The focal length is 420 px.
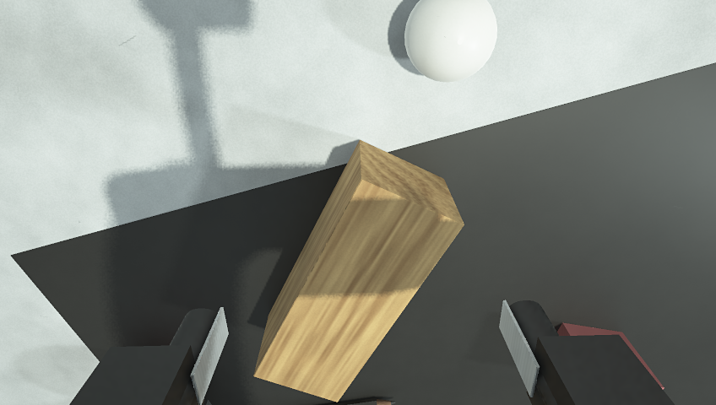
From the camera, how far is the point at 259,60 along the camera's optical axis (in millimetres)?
209

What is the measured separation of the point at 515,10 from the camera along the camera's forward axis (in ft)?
0.655

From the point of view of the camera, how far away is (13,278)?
0.272m

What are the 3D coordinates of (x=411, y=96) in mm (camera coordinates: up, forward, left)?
(55, 219, -28)

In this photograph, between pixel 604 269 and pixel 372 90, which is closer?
pixel 372 90

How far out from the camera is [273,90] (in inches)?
8.53

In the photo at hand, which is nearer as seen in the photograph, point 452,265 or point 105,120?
point 105,120

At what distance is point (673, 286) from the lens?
0.920ft

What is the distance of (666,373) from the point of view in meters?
0.321

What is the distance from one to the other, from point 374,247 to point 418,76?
0.090 meters

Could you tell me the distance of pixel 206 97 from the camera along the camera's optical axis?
0.218 m

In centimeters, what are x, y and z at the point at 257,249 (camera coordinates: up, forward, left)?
(-2.9, 26.3, 6.3)

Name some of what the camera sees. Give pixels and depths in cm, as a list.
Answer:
- block [356, 272]: 20.8 cm
- ball [450, 38]: 16.8 cm

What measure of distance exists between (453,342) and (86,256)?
0.826ft

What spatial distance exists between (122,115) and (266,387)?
0.222 meters

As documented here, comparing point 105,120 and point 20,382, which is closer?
point 105,120

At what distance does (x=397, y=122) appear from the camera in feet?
0.739

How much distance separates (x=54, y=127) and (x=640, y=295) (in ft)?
1.222
